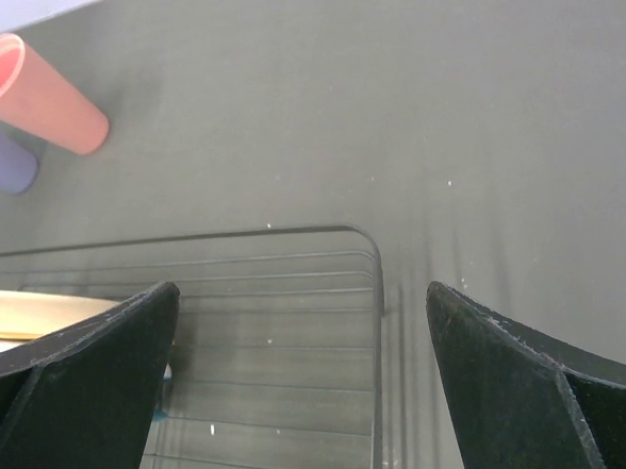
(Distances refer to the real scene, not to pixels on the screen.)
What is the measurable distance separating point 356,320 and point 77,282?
324 millimetres

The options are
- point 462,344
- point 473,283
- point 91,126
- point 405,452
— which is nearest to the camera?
point 462,344

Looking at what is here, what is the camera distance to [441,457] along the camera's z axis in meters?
0.291

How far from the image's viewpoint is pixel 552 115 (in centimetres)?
34.1

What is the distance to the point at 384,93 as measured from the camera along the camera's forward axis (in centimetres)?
40.3

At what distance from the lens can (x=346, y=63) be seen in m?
0.431

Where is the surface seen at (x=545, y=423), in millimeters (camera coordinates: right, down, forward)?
(43, 35, 76)

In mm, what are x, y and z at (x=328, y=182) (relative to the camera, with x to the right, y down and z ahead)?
(14, -49, 393)

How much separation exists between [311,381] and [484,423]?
0.252 meters

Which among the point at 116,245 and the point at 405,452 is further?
the point at 116,245

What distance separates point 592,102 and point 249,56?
0.348 m

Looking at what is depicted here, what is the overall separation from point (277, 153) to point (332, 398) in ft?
0.782

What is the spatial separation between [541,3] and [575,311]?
0.279m

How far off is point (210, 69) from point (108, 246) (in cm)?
23.9

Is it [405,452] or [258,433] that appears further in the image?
[258,433]

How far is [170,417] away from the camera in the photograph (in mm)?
371

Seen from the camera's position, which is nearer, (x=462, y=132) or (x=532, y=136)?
(x=532, y=136)

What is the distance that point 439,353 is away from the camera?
13.6cm

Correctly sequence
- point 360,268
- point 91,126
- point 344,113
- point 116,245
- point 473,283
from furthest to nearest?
point 91,126, point 116,245, point 344,113, point 360,268, point 473,283

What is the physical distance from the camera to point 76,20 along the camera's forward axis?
0.638m

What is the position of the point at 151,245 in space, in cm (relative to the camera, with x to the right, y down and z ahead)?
(-17.2, 1.1, 44.4)

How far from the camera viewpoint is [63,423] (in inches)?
3.11

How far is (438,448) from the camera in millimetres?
293
